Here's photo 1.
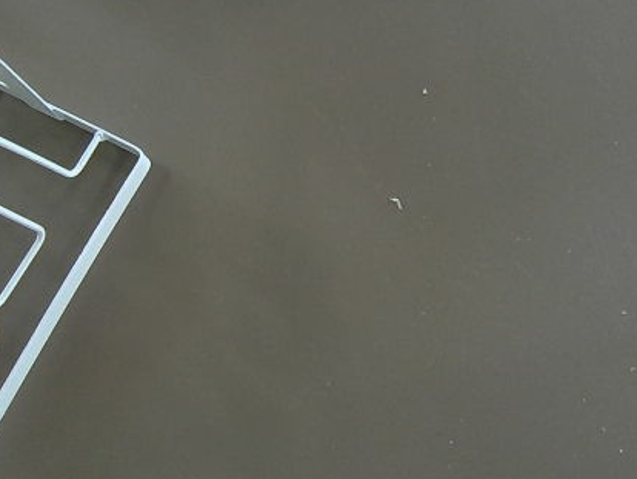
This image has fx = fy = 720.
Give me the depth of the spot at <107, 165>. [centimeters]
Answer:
roughly 37.3 centimetres
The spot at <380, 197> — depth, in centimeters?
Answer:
roughly 36.6 centimetres
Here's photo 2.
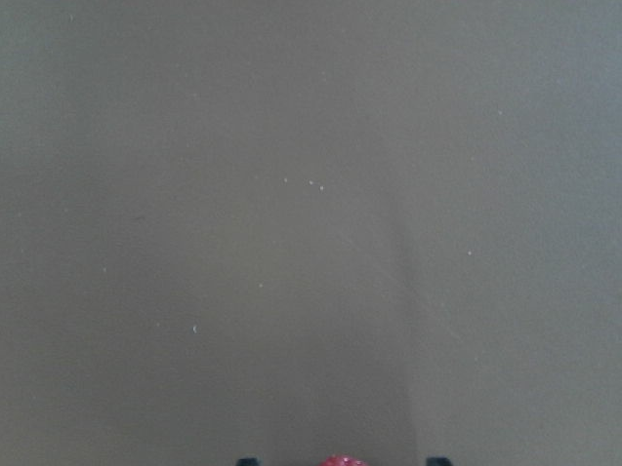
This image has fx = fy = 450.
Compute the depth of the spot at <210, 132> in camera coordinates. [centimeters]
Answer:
roughly 16.8 centimetres
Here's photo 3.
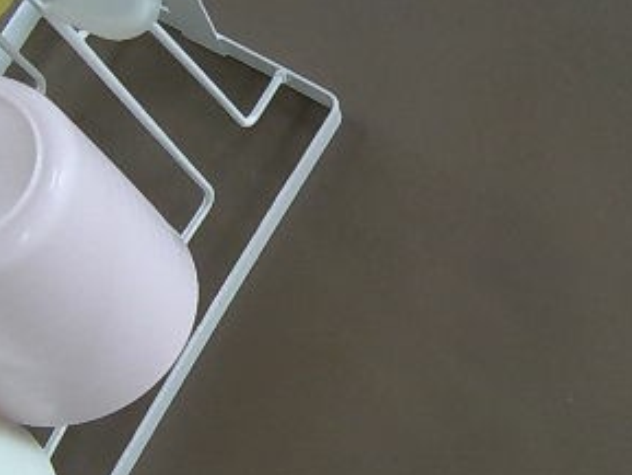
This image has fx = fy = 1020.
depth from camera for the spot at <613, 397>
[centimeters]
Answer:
roughly 37.0 centimetres
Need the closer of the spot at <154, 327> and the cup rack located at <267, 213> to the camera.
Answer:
the spot at <154, 327>
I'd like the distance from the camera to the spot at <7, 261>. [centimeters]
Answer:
roughly 24.4 centimetres
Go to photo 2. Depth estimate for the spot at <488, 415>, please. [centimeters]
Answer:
roughly 15.8 centimetres
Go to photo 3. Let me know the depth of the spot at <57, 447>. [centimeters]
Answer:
roughly 39.0 centimetres
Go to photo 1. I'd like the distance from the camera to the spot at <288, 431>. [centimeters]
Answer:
roughly 34.3 centimetres
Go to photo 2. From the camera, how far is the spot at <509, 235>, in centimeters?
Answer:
roughly 16.3 centimetres
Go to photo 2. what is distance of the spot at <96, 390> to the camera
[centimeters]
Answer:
roughly 16.0 centimetres
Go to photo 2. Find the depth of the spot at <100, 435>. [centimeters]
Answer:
roughly 15.9 centimetres
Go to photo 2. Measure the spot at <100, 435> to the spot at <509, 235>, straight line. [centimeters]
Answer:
roughly 16.1 centimetres
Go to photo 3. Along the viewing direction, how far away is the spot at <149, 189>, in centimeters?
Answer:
roughly 41.2 centimetres
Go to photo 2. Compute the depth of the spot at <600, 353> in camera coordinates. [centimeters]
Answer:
roughly 15.9 centimetres
